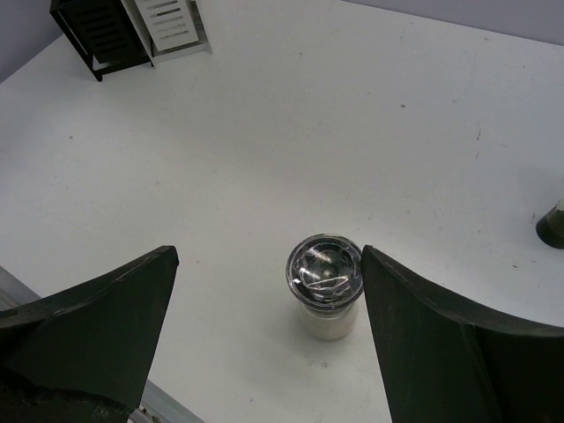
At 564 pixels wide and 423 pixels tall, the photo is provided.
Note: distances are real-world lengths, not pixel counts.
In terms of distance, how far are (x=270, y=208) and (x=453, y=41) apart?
42.3 centimetres

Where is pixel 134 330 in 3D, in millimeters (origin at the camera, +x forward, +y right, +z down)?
(108, -47, 36)

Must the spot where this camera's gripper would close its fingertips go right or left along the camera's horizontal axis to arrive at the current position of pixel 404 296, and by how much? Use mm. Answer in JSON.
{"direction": "right", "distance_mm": 42}

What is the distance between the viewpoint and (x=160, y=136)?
0.54 meters

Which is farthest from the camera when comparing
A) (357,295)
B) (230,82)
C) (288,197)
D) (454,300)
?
(230,82)

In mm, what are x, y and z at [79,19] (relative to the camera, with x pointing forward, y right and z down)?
(535, -317, -309)

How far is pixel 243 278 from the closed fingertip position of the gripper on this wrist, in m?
0.27

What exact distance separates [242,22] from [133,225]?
45.1 cm

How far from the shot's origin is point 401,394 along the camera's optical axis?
0.10 metres

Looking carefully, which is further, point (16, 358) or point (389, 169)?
point (389, 169)

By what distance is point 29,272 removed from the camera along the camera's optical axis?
44.8 cm

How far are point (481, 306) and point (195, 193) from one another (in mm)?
432

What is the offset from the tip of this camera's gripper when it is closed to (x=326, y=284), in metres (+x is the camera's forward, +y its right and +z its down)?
(0.113, 0.040, 0.035)

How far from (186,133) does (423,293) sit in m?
0.50

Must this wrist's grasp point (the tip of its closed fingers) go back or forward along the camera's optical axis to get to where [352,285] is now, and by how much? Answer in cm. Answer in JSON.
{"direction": "forward", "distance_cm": 10.9}

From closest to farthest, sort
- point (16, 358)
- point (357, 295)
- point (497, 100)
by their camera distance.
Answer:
point (16, 358) → point (357, 295) → point (497, 100)

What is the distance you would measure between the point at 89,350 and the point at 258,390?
0.30 meters

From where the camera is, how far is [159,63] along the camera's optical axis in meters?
0.63

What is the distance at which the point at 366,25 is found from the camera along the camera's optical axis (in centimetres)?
61.2

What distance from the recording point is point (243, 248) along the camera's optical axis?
0.43 m

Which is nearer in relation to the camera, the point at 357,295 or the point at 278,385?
the point at 357,295

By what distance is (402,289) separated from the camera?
0.330 feet

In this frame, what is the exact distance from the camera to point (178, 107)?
1.858ft

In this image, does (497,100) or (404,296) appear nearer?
(404,296)

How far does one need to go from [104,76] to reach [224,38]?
0.23 m

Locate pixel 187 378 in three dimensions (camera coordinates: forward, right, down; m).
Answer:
(0.362, -0.100, 0.171)

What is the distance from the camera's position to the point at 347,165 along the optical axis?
470 millimetres
